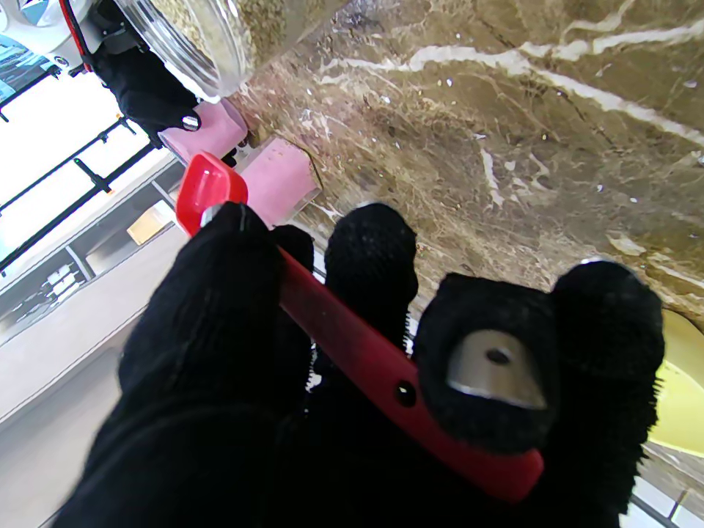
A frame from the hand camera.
The spot at column 617, row 413 and the spot at column 60, row 290: which of them is farther from the lens? spot at column 60, row 290
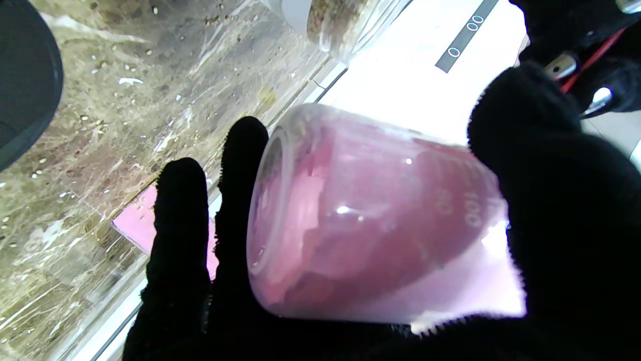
The spot at column 252, row 33 and the spot at column 289, row 85: which of them is farther from the lens? spot at column 289, row 85
